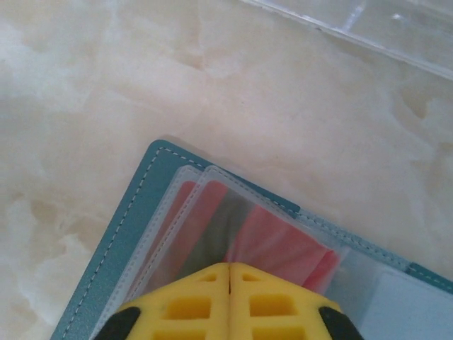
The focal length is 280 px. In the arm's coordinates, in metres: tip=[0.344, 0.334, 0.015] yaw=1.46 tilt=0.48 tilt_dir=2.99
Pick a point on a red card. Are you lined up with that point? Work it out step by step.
Red card: at (275, 244)
Where the gripper would land: (227, 270)
Error right in the image ≈ 0.017 m
Error up in the image ≈ 0.010 m
Image right, in the arm's axes = (cos(yaw), sin(yaw)) = (cos(1.46), sin(1.46)) = (0.111, 0.994)
Image up, in the arm's axes = (-sin(yaw), cos(yaw)) = (-0.994, 0.111)
Move = error right × image right + error up × image up = 0.017 × (0.111, 0.994) + 0.010 × (-0.994, 0.111) = (-0.008, 0.018) m
Goal = tip + move = (0.344, 0.334) + (-0.008, 0.018) = (0.336, 0.352) m
Length of the move = √((-0.008)² + 0.018²) = 0.01970 m
Lined up (within 0.02 m)? 0.01970 < 0.02, so yes
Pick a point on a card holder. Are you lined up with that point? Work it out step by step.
Card holder: at (114, 233)
Where the gripper would land: (227, 270)
Error right in the image ≈ -0.041 m
Error up in the image ≈ 0.014 m
Image right, in the arm's axes = (cos(yaw), sin(yaw)) = (cos(1.46), sin(1.46)) = (0.111, 0.994)
Image up, in the arm's axes = (-sin(yaw), cos(yaw)) = (-0.994, 0.111)
Move = error right × image right + error up × image up = -0.041 × (0.111, 0.994) + 0.014 × (-0.994, 0.111) = (-0.018, -0.039) m
Goal = tip + move = (0.344, 0.334) + (-0.018, -0.039) = (0.326, 0.295) m
Length of the move = √((-0.018)² + (-0.039)²) = 0.043 m
Lined up (within 0.02 m)? 0.043 ≥ 0.02, so no
